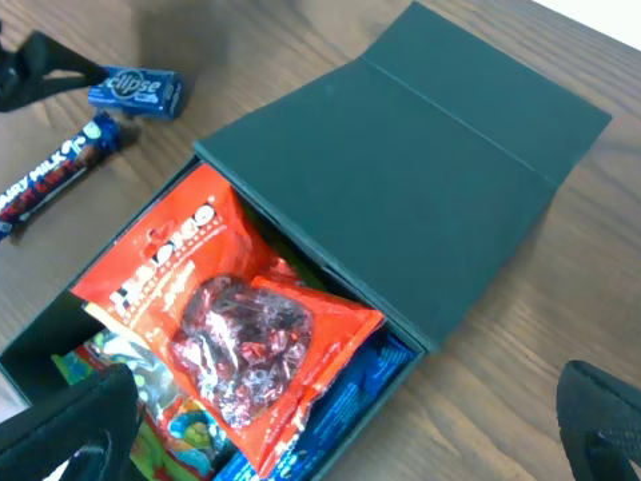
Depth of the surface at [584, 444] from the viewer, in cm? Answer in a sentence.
The depth is 8.0 centimeters.

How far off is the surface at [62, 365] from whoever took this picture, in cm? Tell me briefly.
Approximately 31.2 centimeters.

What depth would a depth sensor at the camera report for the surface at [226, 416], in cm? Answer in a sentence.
It's about 24.1 centimeters away.

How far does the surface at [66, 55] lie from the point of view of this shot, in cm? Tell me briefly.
About 29.5 centimeters from the camera.

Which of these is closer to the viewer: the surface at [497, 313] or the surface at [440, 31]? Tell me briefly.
Looks like the surface at [497, 313].

